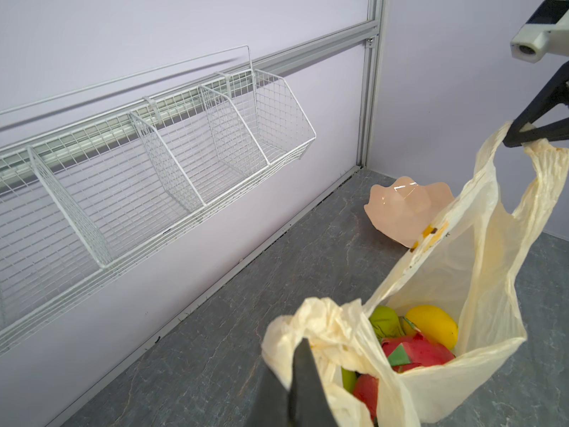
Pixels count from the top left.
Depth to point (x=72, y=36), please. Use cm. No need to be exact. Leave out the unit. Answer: 28
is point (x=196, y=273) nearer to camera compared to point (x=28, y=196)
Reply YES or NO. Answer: NO
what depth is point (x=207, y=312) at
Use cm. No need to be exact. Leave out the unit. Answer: 53
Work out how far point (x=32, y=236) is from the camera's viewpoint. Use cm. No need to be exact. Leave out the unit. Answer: 32
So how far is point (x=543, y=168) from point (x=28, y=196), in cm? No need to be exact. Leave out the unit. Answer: 59
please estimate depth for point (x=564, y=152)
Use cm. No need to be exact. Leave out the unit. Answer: 23
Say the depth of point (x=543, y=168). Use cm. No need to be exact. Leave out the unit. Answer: 23
